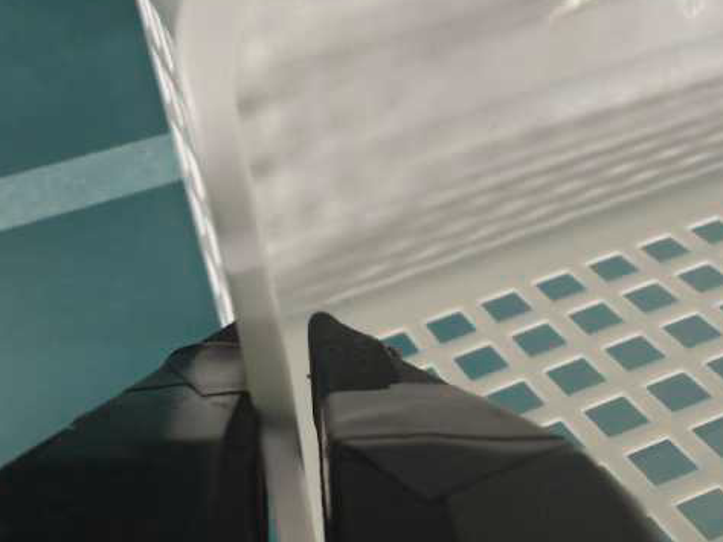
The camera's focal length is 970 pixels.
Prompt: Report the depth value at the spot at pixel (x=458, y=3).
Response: about 224 mm

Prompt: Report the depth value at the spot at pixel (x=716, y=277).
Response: about 252 mm

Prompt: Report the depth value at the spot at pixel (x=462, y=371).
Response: about 231 mm

